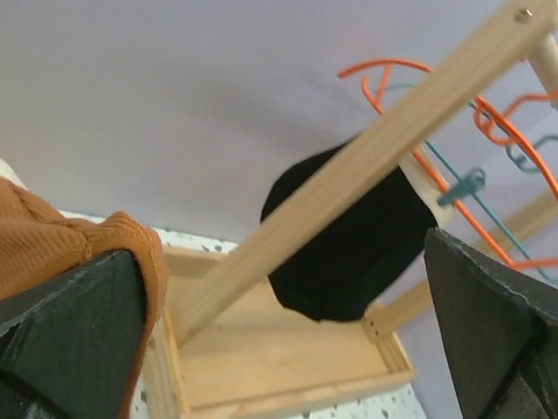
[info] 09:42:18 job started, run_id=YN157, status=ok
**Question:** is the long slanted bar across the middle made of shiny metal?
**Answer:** no, the slanted bar looks like pale wood.

**Question:** From the wrist camera, does the point located at (461, 187) show up left or right of the gripper?
**Answer:** right

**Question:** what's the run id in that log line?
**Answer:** the run id is YN157.

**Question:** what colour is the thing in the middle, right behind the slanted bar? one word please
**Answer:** black

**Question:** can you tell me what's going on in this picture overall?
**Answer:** a gripper's two dark fingers are at the edges of the view, with some brown fabric around the left one. in front of it is a pale wooden rack with a tray-like base, and orange and teal hangers are up at the right. a black item is visible behind the rack's slanted bar, with a plain greyish wall in the background.

**Question:** How far is it, along the gripper's heading, from the fingertips to the point located at (461, 187), in inches? A rough figure will do.
**Answer:** 9 inches

